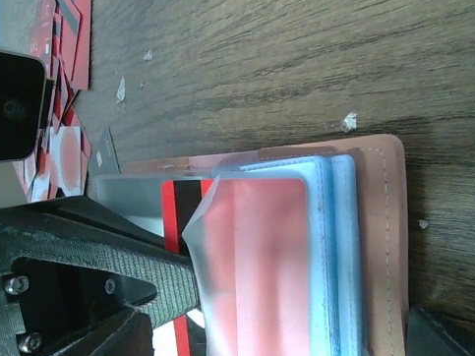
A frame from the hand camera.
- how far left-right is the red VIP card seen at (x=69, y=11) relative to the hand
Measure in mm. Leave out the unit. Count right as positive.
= -167
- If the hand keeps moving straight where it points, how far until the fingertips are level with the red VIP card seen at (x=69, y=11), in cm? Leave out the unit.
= 26.0
